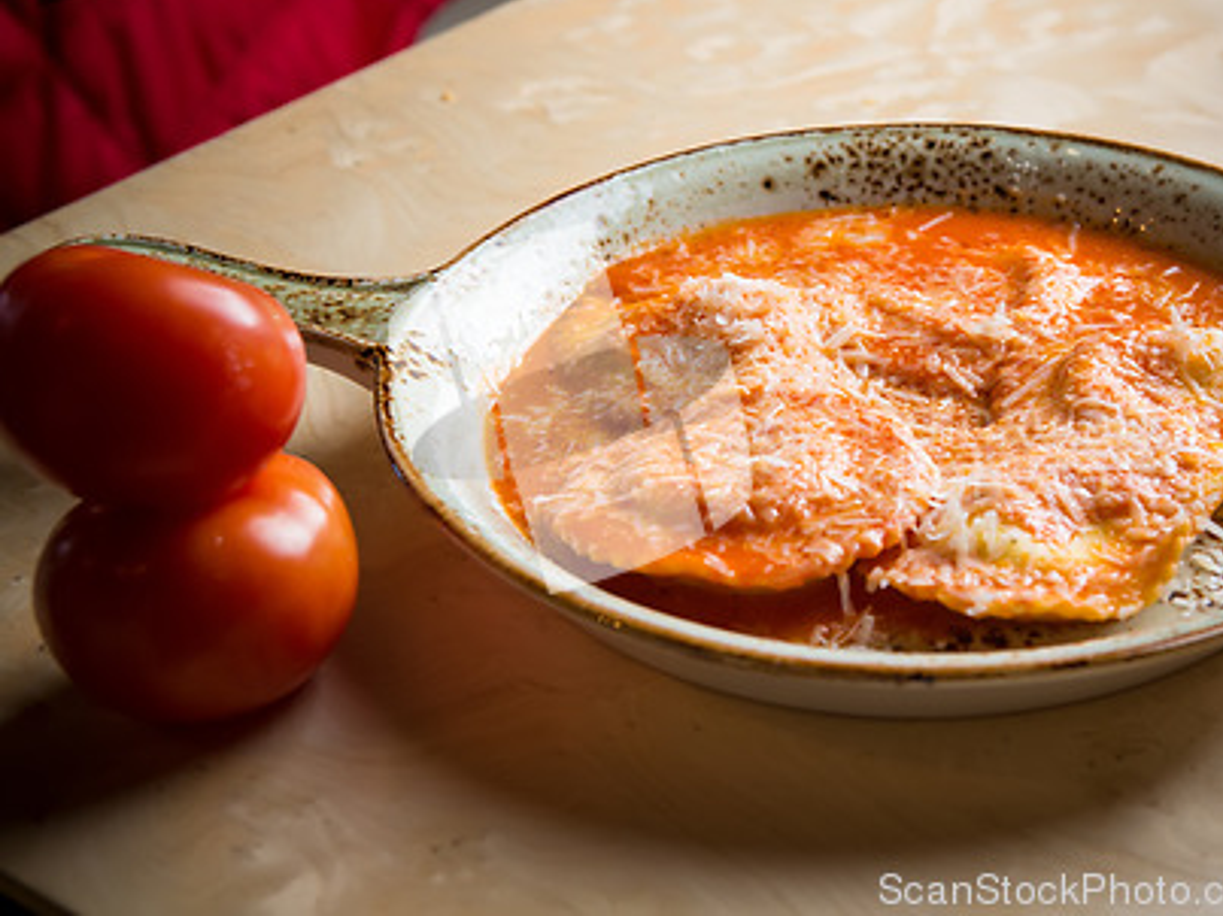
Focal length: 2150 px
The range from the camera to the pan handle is 426 mm.
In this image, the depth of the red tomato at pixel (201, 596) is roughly 364 mm.
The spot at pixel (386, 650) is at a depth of 395 mm.
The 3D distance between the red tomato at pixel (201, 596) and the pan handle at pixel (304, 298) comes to 82 mm.
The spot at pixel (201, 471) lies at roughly 364 mm from the camera.
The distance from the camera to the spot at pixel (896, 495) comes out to 398 mm.
